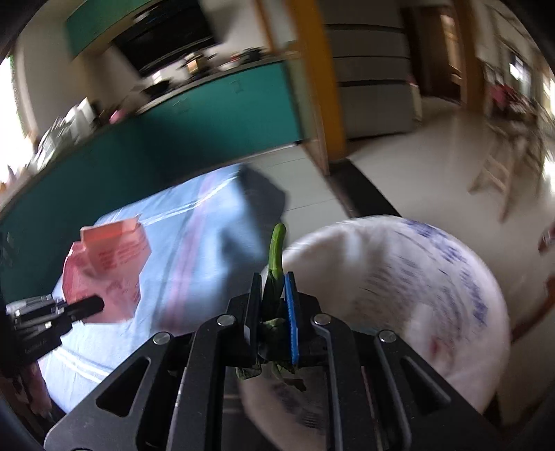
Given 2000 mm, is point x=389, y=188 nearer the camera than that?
yes

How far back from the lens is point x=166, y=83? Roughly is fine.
1447 mm

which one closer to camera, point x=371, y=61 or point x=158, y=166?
point x=371, y=61

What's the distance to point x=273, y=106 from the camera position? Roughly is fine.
1543 mm

